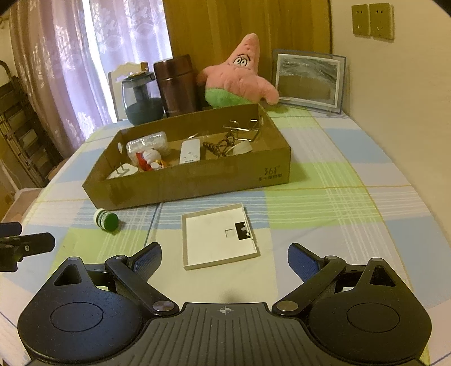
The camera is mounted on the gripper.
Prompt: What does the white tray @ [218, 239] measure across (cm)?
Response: 9.0 cm.

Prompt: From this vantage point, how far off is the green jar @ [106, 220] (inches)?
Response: 11.1 in.

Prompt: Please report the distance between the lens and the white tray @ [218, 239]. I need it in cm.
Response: 26.3 cm.

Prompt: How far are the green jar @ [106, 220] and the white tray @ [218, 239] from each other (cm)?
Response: 17.2 cm.

